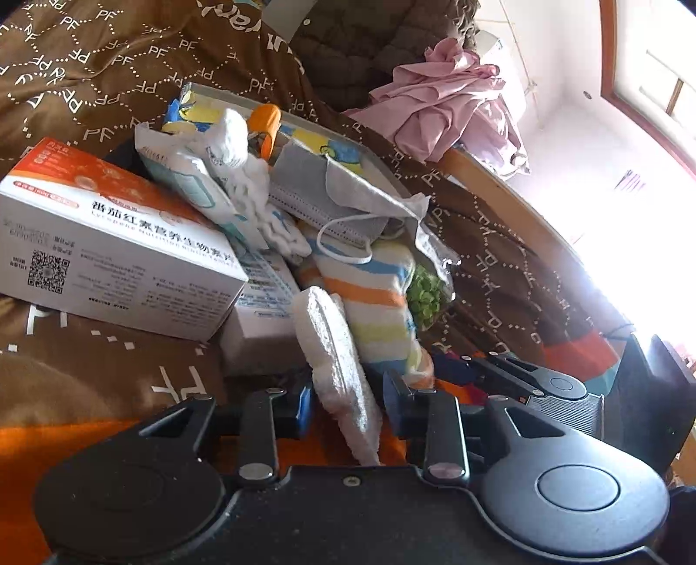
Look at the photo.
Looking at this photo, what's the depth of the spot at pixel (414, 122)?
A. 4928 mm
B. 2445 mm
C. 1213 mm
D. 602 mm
D
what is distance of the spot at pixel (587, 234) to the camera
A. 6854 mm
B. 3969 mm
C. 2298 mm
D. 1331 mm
C
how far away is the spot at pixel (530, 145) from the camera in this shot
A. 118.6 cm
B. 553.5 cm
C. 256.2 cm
C
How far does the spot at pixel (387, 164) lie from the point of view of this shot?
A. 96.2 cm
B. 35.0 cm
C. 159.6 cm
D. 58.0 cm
D
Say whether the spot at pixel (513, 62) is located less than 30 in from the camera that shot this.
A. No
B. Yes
A
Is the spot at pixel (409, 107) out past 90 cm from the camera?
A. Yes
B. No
B
